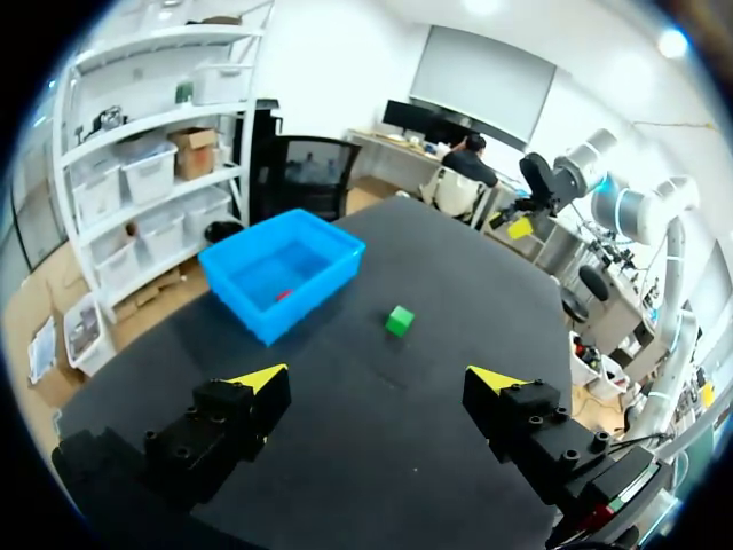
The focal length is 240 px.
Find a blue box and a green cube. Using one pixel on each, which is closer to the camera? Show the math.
Blue box: at (254, 313), depth: about 25.0 cm
Green cube: at (400, 322), depth: about 35.7 cm
Comparison: 25.0 < 35.7
Answer: blue box
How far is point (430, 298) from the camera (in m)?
0.46
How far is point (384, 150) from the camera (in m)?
3.02
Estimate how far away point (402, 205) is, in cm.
79.2
